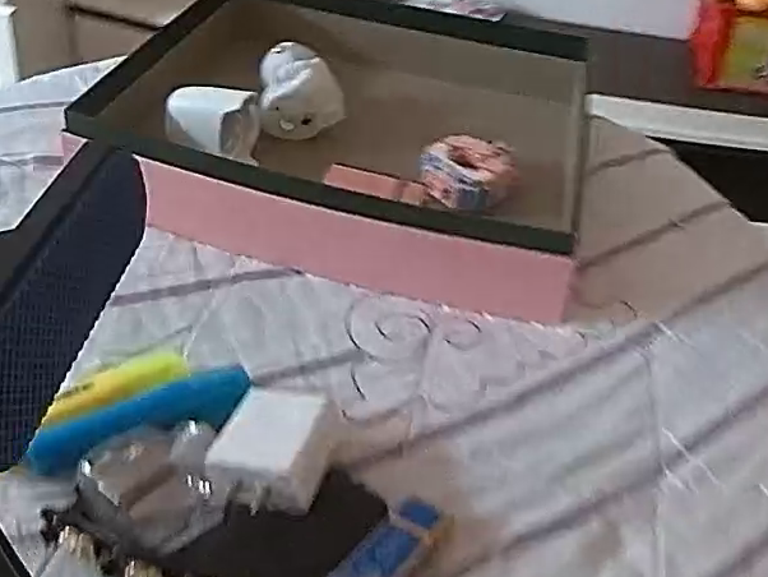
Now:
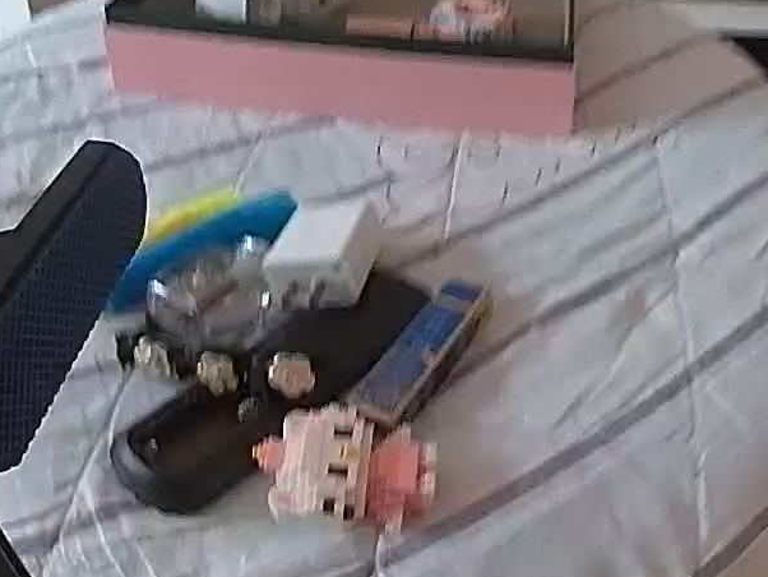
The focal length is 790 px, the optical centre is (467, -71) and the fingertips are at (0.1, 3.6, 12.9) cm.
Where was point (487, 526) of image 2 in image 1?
out of view
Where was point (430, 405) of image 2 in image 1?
out of view
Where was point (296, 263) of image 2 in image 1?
[241, 467]
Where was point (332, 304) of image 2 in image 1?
[278, 510]
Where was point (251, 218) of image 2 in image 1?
[199, 394]
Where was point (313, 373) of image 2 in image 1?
out of view
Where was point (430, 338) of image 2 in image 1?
[380, 566]
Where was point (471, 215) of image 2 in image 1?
[442, 411]
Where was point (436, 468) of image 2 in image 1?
out of view
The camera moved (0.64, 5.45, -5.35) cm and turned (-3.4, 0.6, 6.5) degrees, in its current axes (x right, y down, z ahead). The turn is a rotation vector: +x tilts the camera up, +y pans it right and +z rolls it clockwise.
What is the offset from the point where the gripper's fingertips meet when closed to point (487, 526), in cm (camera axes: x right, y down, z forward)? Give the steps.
Same point in image 1: out of view, so can't triangulate
Estimated depth ≈ 20.2 cm
Right of the camera ≈ 0.7 cm
Down from the camera ≈ 19.4 cm
Offset = (right, down, depth) - fingertips = (0.7, 19.4, 20.2) - (0.1, 3.6, 12.9) = (0.6, 15.8, 7.3) cm
Would the fingertips close on that exact spot? no
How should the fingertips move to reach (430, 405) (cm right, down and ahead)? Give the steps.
Same point in image 1: out of view, so can't triangulate
Estimated depth ≈ 25.4 cm
Right of the camera ≈ -1.3 cm
Down from the camera ≈ 17.6 cm
Offset = (right, down, depth) - fingertips = (-1.3, 17.6, 25.4) - (0.1, 3.6, 12.9) = (-1.4, 14.0, 12.5) cm
Would the fingertips close on that exact spot? no
